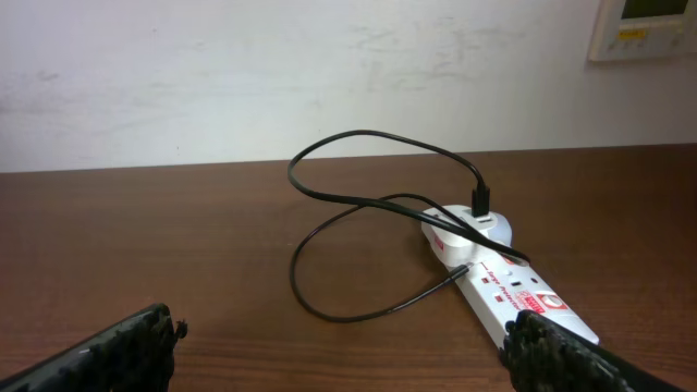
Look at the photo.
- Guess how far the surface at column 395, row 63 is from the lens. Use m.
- ~0.549 m
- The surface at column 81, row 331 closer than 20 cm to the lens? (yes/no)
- no
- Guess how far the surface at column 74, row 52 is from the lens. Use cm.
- ~57.0 cm
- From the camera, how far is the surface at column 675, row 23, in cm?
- ~48.8 cm
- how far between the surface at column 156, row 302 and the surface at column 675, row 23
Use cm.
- ~74.5 cm
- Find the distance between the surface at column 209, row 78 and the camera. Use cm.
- ~57.7 cm
